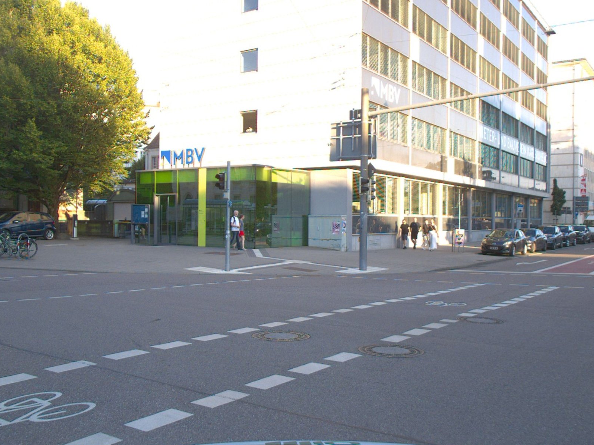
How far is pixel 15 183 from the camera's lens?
34678mm

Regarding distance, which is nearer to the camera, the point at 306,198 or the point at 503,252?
the point at 306,198

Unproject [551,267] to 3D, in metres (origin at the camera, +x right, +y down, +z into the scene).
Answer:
(9.88, 1.66, 23.54)

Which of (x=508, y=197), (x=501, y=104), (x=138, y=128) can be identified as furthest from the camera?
(x=508, y=197)

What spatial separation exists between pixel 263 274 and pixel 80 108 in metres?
20.7

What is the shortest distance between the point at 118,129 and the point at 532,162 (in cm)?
4617

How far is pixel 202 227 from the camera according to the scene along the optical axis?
98.4 feet

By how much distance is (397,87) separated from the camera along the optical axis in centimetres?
3488

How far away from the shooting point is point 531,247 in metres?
38.5

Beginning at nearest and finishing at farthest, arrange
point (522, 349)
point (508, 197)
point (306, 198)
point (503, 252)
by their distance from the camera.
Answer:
point (522, 349), point (306, 198), point (503, 252), point (508, 197)

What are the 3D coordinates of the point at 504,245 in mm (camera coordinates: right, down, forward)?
(11454, 1207, 33377)

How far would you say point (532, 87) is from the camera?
1913cm

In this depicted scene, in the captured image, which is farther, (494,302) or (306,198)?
(306,198)

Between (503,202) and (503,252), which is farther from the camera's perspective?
(503,202)

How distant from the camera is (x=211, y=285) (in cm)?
1524

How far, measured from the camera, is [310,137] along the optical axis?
104 ft

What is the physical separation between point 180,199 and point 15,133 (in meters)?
10.3

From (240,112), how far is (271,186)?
7206mm

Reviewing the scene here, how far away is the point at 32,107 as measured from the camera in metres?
32.5

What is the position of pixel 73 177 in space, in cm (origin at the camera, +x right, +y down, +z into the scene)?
(-1543, -293, 4091)

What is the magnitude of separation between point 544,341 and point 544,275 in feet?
41.9

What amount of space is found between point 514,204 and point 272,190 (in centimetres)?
3749

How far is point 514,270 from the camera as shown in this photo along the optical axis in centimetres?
2210
